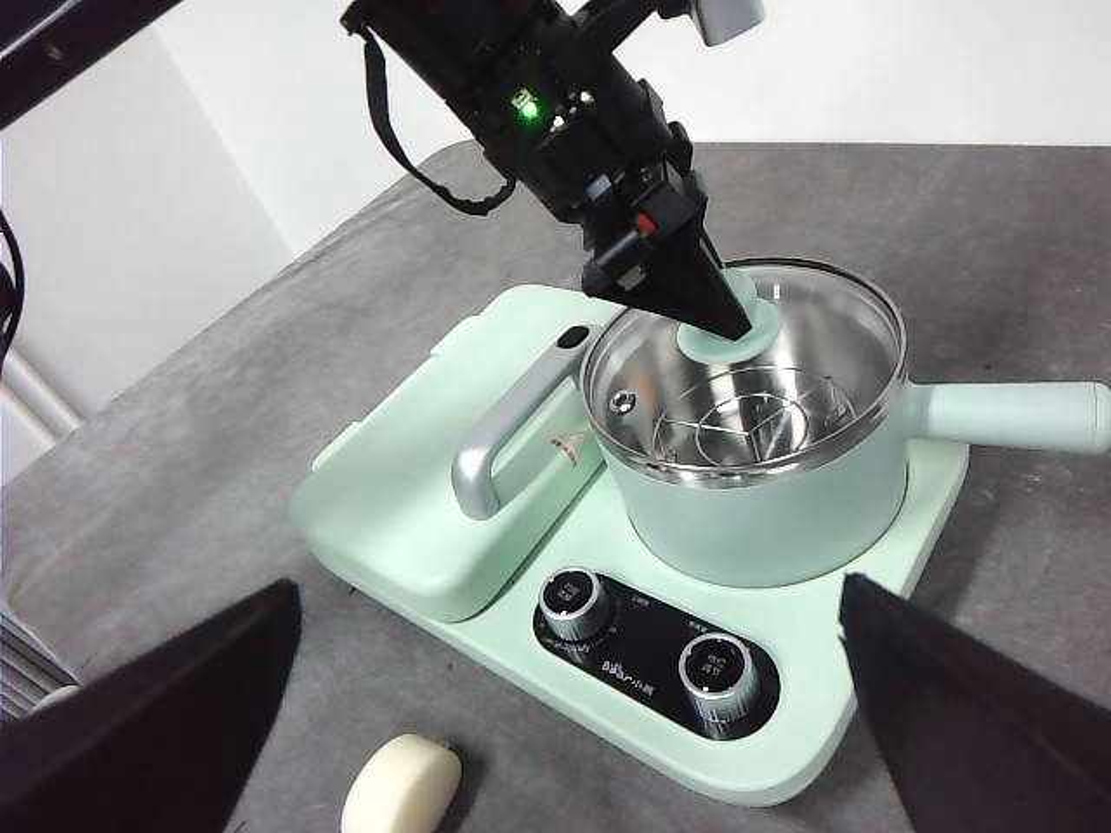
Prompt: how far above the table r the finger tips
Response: About 29.3 centimeters.

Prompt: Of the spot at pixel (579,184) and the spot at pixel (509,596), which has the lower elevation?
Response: The spot at pixel (509,596).

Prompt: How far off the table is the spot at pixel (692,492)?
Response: About 12.6 centimeters.

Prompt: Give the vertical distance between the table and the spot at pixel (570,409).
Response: About 9.4 centimeters.

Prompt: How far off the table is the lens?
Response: About 39.3 centimeters.

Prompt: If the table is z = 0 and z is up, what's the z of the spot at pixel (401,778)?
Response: About 3.9 centimeters.

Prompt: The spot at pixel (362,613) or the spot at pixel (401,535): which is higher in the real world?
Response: The spot at pixel (401,535).

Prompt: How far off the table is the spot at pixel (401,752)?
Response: About 3.6 centimeters.

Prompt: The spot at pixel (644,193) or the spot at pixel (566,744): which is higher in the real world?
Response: The spot at pixel (644,193).

